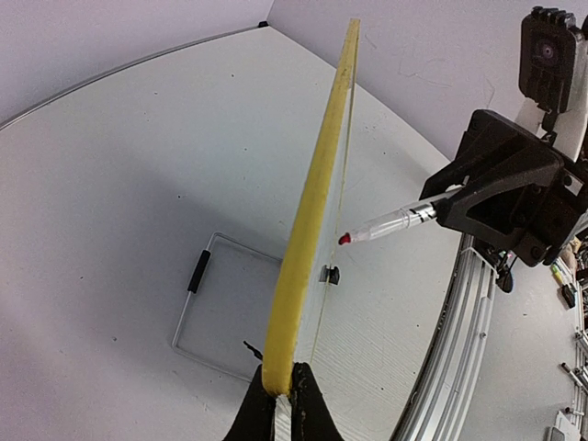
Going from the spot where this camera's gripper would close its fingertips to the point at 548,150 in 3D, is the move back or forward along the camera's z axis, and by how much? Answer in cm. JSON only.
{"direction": "forward", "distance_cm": 3.9}

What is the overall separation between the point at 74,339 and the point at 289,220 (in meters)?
0.317

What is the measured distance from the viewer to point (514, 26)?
1.554 ft

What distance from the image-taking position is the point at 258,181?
46.3cm

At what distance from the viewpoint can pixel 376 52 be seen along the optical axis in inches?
28.42

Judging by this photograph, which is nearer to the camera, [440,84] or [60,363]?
[60,363]

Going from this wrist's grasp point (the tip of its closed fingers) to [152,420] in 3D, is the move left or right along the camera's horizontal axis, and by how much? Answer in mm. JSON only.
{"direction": "left", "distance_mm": 135}

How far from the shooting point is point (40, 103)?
40.6 cm

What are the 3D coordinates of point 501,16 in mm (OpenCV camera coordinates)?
(476, -441, 481)

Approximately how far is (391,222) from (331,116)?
0.058 m

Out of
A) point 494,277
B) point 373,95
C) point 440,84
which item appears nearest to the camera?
point 494,277

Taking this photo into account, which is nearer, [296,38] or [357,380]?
[357,380]

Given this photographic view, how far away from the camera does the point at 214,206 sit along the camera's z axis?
0.412 metres

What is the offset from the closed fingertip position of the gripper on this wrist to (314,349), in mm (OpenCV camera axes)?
(34, 110, 258)

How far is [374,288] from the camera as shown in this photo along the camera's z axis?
43.2 cm

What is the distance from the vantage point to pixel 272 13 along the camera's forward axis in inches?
32.45

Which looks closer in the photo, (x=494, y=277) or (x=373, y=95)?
(x=494, y=277)

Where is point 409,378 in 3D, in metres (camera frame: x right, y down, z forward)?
(0.170, 0.226, 0.370)

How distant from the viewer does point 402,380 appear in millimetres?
365

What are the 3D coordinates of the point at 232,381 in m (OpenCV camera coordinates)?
(-0.057, 0.179, 0.301)

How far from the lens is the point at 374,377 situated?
1.165 ft

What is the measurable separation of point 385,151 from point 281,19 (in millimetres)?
543

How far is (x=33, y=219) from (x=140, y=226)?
0.481 feet

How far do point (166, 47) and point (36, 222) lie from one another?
48.7 centimetres

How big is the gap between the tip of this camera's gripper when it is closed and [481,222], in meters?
0.127

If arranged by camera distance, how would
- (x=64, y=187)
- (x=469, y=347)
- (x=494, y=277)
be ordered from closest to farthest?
(x=64, y=187), (x=469, y=347), (x=494, y=277)

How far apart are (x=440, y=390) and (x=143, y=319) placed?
40.4 centimetres
